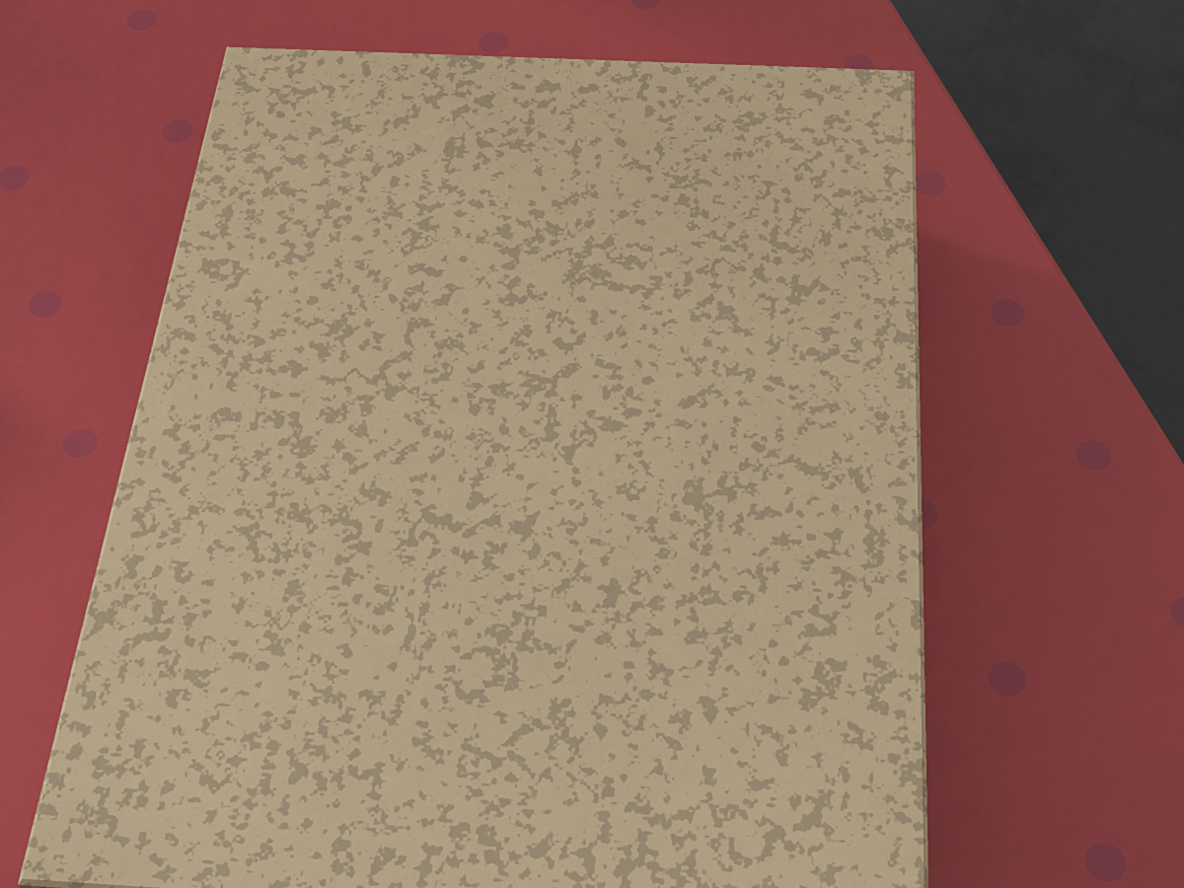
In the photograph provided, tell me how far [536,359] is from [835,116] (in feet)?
0.281

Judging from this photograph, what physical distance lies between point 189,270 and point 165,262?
0.069 m

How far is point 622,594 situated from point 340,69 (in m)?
0.140

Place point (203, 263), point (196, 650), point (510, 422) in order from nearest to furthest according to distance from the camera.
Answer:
point (196, 650), point (510, 422), point (203, 263)

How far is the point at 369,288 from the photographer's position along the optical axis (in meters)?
0.372

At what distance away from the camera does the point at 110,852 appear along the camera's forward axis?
31.1 centimetres

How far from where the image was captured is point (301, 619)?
13.11 inches

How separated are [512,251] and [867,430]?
0.080 m

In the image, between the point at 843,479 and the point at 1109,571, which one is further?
the point at 1109,571

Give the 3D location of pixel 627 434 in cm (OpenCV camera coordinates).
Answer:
(0.6, -0.2, 35.2)

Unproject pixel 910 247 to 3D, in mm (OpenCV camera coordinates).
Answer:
(63, -39, 374)

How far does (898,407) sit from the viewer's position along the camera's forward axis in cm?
35.3

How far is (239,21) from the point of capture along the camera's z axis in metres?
0.483

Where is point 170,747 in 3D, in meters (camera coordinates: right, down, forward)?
(-0.071, 0.051, 0.321)

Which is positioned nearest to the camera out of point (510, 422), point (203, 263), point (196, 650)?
point (196, 650)

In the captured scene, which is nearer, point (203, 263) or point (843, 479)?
point (843, 479)

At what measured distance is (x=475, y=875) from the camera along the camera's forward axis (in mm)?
307

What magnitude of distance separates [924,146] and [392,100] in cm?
13.3

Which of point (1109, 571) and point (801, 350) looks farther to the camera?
point (1109, 571)

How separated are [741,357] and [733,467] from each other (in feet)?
0.081

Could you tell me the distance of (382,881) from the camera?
1.006 ft

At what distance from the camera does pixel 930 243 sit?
1.435 feet

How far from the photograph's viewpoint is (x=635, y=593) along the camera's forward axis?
33.4cm
